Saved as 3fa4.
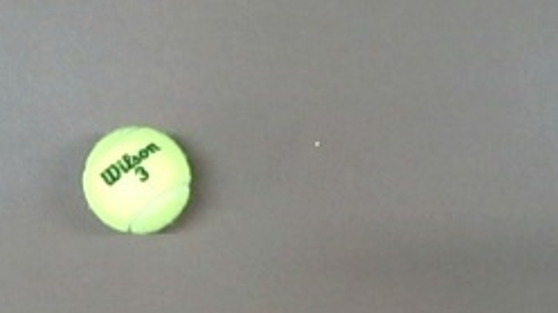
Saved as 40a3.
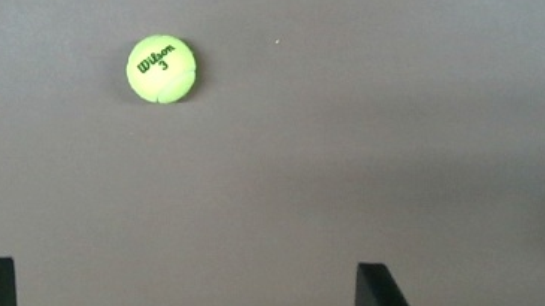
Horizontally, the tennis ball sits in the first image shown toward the left.
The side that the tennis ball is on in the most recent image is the left.
